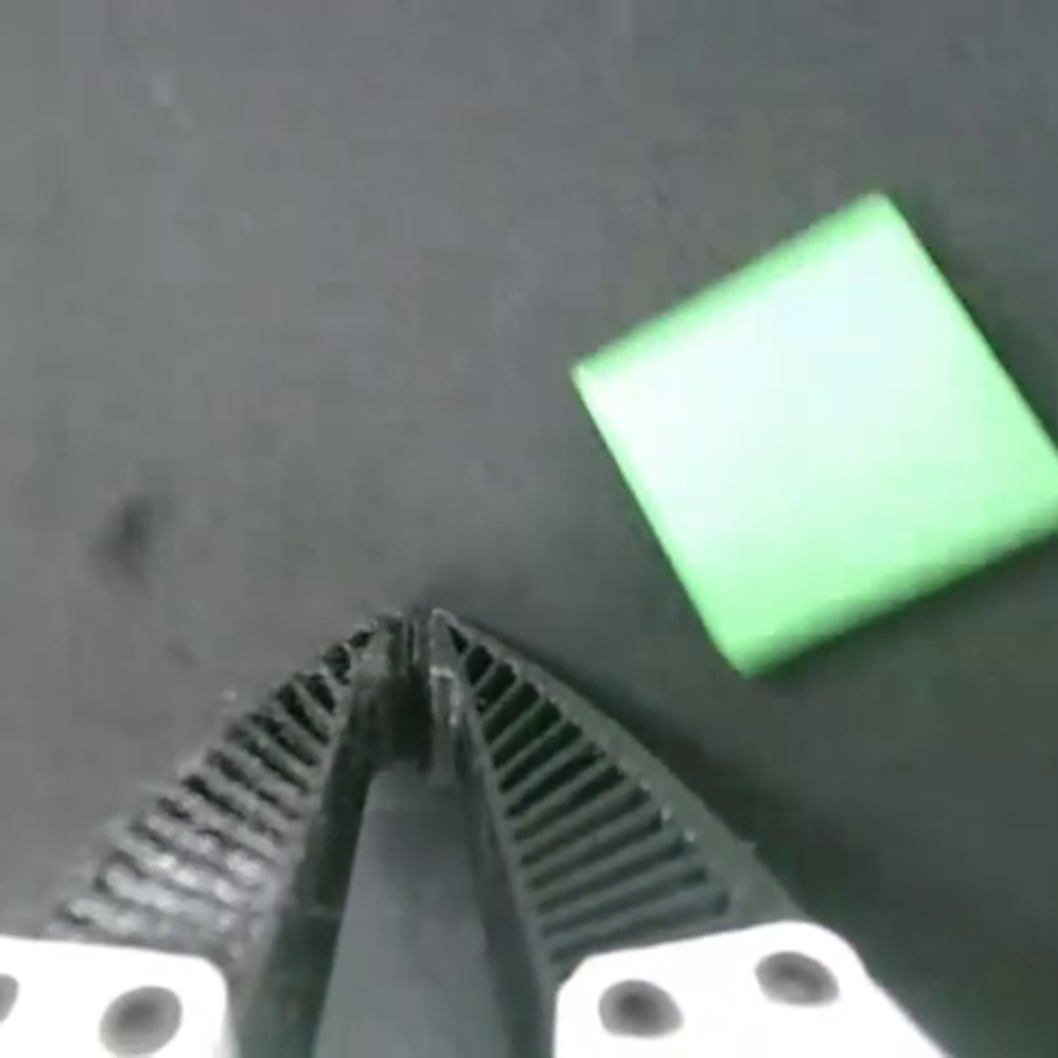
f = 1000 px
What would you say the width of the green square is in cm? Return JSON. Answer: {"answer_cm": 4.2}
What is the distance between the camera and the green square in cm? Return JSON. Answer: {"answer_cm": 11.7}
